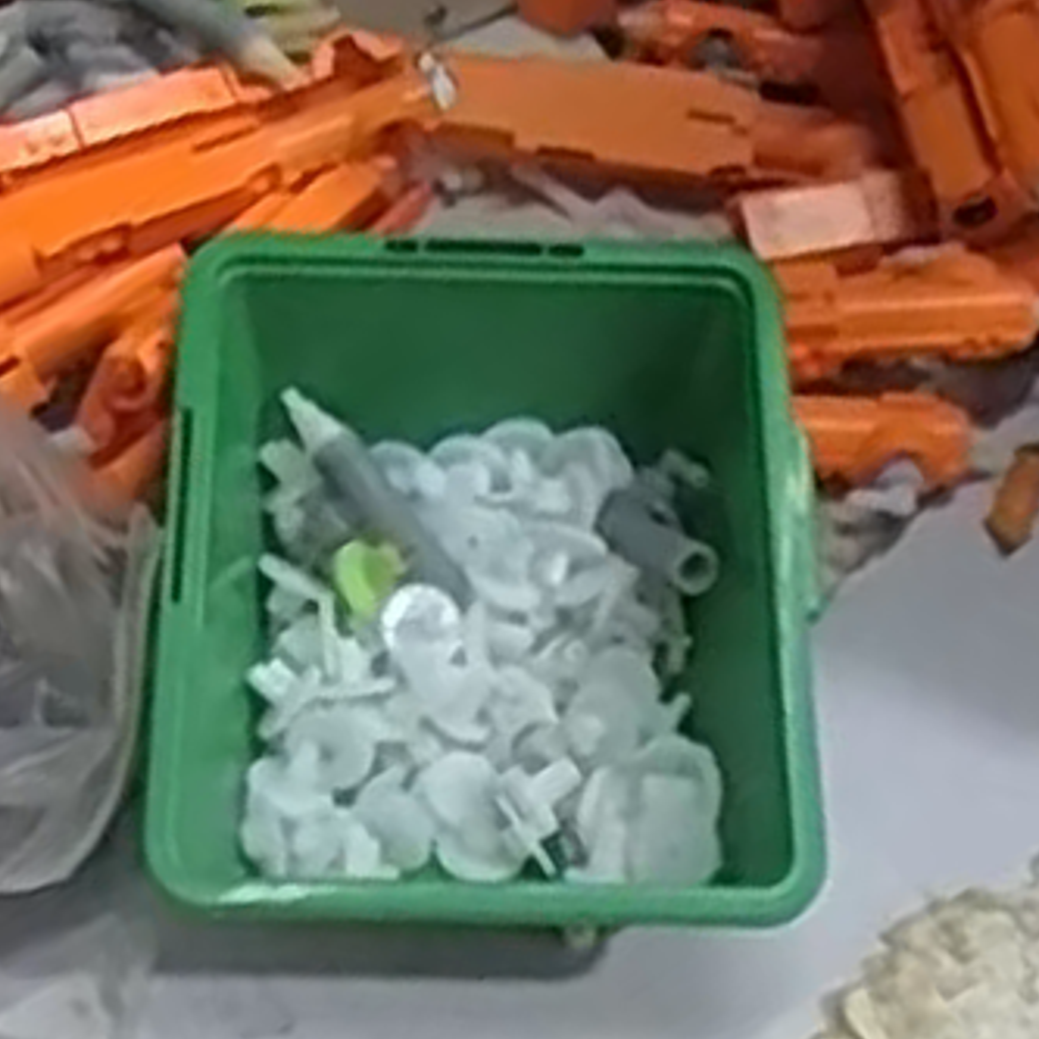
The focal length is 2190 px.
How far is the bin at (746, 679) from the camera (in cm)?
39.7
